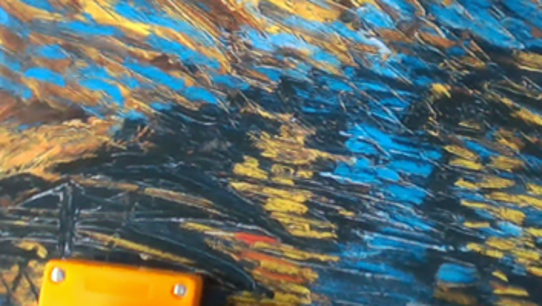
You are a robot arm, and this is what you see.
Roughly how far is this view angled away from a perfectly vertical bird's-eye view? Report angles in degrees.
7

